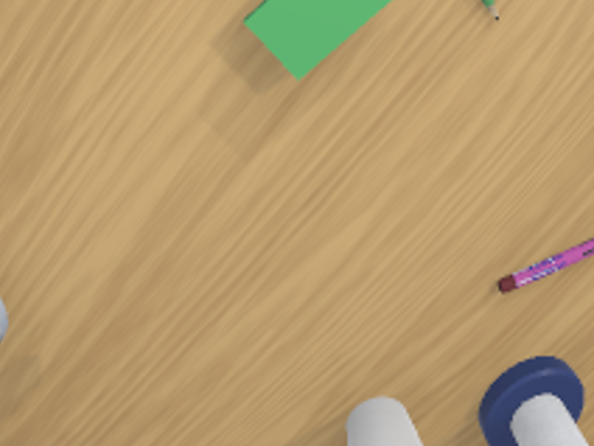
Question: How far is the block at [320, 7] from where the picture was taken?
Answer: Approximately 0.307 meters.

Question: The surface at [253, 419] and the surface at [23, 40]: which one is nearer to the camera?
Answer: It's the surface at [23, 40].

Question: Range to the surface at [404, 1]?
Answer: Estimated at 0.338 meters.

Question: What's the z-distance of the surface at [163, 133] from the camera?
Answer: The camera is 0.354 meters from the surface at [163, 133].

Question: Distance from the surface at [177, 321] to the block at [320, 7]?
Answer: Approximately 0.226 meters.

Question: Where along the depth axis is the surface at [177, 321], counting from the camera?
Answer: 0.403 meters or so.

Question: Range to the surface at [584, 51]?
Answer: Depth: 0.357 meters.

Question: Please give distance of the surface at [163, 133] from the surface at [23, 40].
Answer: roughly 0.103 meters

